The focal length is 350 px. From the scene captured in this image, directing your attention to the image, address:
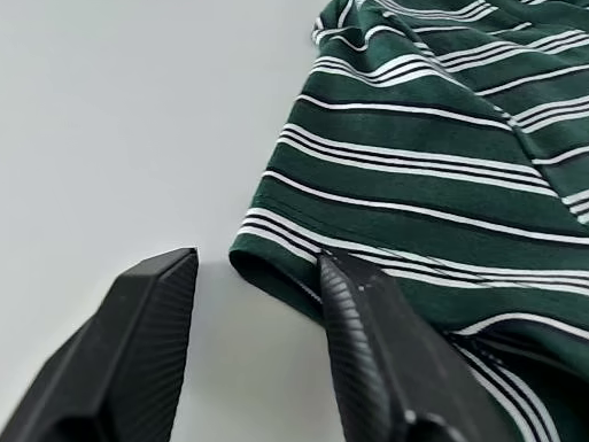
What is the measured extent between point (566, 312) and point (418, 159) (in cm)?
5.6

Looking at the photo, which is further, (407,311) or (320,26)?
(320,26)

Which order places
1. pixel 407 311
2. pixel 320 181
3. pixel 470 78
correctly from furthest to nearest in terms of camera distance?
pixel 470 78 > pixel 320 181 > pixel 407 311

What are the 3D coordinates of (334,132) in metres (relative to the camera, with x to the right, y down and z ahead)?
(0.014, -0.030, 0.123)

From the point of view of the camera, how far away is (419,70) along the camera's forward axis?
13.3 centimetres

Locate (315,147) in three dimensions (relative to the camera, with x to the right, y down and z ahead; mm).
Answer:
(7, -25, 119)

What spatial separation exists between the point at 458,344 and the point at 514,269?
0.027 m

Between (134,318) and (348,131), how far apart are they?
9.3 centimetres

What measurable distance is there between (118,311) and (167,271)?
15mm

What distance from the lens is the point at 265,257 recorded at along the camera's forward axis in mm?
95

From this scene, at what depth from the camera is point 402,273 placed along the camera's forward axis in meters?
0.100

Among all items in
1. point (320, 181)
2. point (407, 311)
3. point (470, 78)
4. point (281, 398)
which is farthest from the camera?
point (470, 78)

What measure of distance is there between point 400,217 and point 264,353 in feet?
0.184

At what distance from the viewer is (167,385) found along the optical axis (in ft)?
0.220

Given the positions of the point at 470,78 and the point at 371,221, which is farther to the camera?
the point at 470,78

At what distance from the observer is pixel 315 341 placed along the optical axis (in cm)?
9.9

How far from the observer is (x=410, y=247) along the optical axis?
104 millimetres

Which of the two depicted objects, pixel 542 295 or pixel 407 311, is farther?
pixel 542 295

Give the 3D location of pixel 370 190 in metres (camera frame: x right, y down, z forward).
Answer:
(0.023, -0.010, 0.112)

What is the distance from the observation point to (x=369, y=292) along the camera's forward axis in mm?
68

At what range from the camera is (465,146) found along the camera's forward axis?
117mm

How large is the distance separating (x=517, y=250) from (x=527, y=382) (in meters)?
0.035

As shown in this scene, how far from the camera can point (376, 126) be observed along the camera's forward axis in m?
0.124
